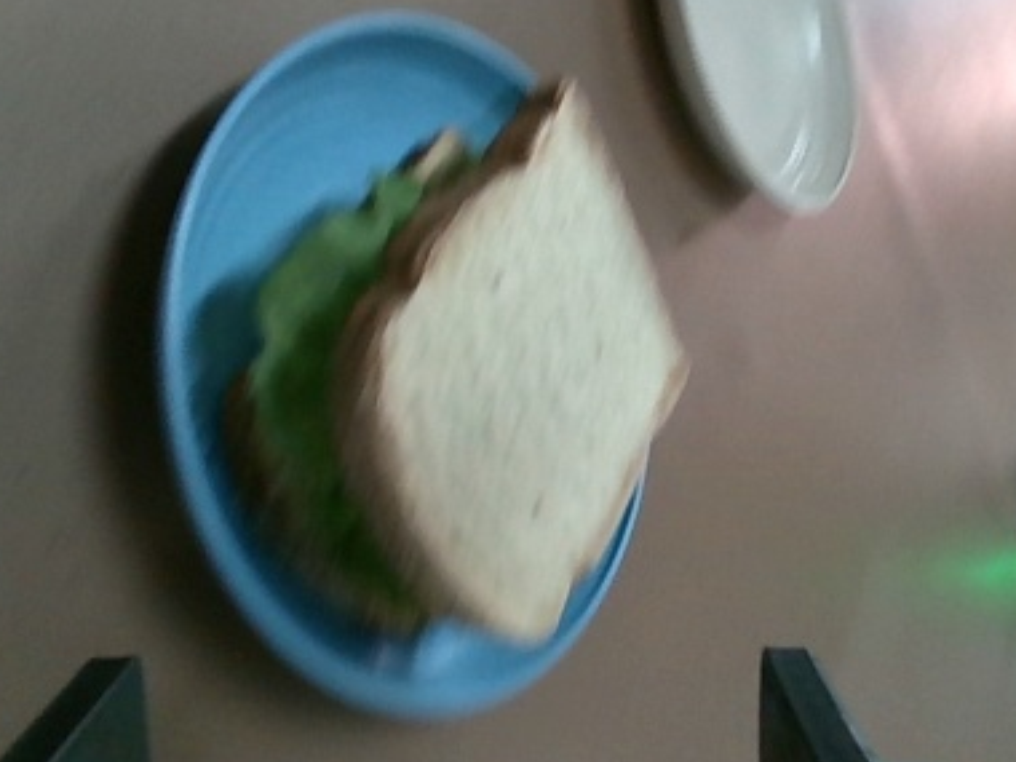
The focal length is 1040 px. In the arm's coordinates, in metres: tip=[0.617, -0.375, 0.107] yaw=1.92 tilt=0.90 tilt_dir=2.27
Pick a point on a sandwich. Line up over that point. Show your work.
Sandwich: pixel (503, 405)
Where the gripper would land: (100, 620)
Error right in the image ~ 0.071 m
Error up in the image ~ 0.050 m
Image right, in the arm's axes = (cos(yaw), sin(yaw)) = (cos(1.92), sin(1.92)) = (-0.342, 0.940)
Image up, in the arm's axes = (-sin(yaw), cos(yaw)) = (-0.940, -0.342)
Move = error right * image right + error up * image up = 0.071 * (-0.342, 0.940) + 0.050 * (-0.940, -0.342) = (-0.071, 0.050) m
New position = tip + move = (0.617, -0.375) + (-0.071, 0.050) = (0.546, -0.325) m
Distance to move = sqrt((-0.071)**2 + 0.050**2) = 0.087 m
Lined up before moving (within 0.02 m)? 0.087 >= 0.02, so no
